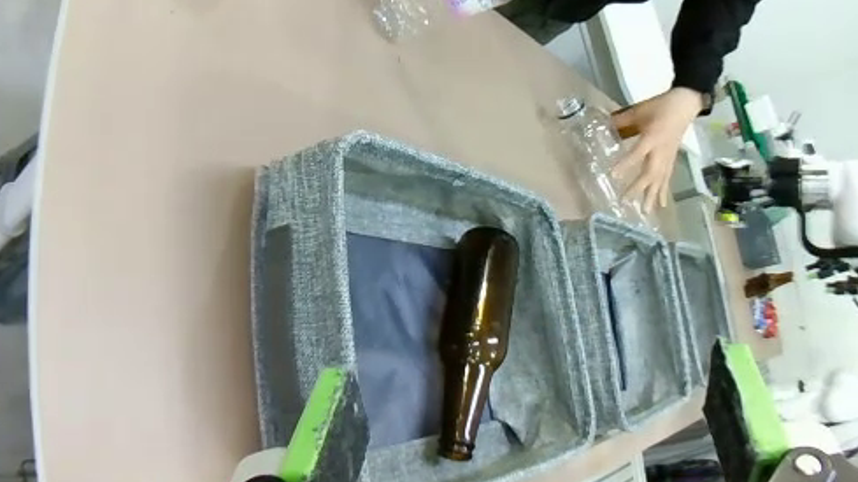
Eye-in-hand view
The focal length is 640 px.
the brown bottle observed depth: 18.6 in.
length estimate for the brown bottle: 7.3 in.
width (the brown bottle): 2.1 in.
